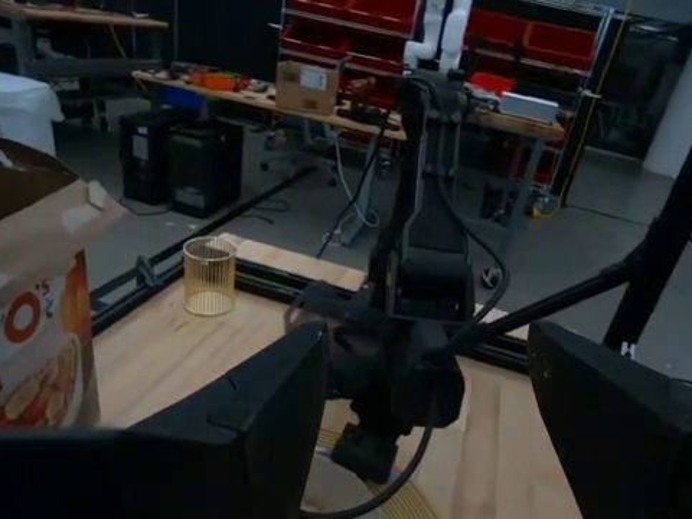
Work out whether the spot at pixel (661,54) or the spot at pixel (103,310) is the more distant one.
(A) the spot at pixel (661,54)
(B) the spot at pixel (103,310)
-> (A) the spot at pixel (661,54)
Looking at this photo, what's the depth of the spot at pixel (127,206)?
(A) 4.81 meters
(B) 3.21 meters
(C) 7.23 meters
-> (B) 3.21 meters
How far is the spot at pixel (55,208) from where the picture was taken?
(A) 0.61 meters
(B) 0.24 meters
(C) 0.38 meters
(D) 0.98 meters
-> (C) 0.38 meters
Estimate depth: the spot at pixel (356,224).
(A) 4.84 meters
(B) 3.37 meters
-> (B) 3.37 meters
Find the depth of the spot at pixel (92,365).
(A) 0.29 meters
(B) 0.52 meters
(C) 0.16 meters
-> (B) 0.52 meters
